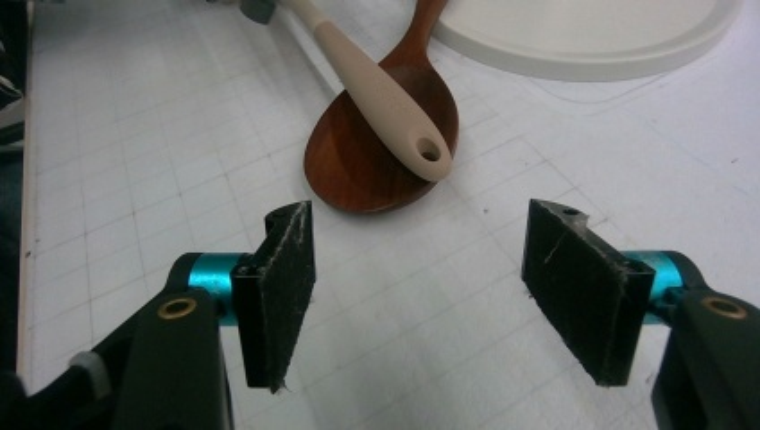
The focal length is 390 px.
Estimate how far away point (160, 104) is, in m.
0.239
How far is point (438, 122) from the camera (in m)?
0.185
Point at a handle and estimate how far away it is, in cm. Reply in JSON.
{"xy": [400, 120], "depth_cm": 16.5}
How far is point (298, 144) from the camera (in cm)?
20.9
